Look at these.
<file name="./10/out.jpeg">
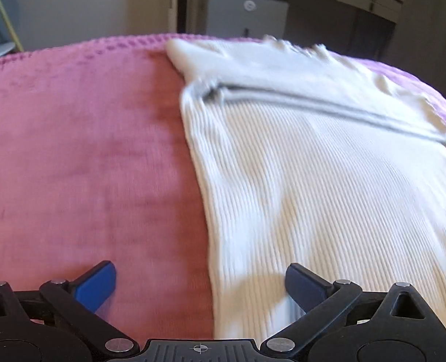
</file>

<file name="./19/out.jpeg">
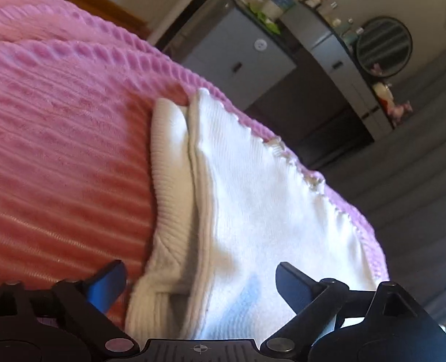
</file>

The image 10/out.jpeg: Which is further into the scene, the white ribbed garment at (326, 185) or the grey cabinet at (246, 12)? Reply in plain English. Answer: I'd go with the grey cabinet.
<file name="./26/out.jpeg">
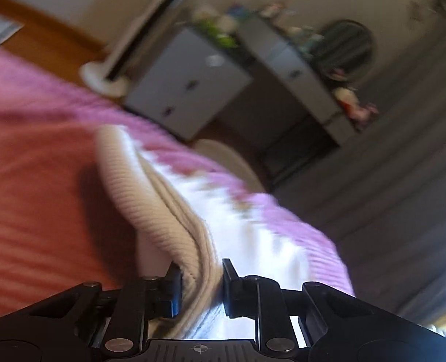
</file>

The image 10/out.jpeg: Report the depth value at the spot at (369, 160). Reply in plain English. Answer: Depth: 24.3 cm.
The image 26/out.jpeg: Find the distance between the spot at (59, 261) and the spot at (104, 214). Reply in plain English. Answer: Roughly 6.5 cm.
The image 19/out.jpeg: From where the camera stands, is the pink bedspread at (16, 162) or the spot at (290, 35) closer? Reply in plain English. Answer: The pink bedspread at (16, 162), it seems.
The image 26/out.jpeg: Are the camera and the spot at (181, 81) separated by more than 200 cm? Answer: no
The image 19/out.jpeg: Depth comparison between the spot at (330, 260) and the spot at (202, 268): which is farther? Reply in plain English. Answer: The spot at (330, 260) is farther.
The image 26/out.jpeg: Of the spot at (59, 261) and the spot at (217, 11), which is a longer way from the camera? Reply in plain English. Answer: My answer is the spot at (217, 11).
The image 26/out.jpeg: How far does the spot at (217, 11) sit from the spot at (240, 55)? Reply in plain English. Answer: roughly 30.5 cm
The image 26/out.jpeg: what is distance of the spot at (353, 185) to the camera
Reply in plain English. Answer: Depth: 140.6 cm.
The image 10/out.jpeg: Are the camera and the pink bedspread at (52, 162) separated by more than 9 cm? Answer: yes
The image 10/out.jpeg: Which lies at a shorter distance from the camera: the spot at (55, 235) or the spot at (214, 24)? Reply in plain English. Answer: Closer: the spot at (55, 235)
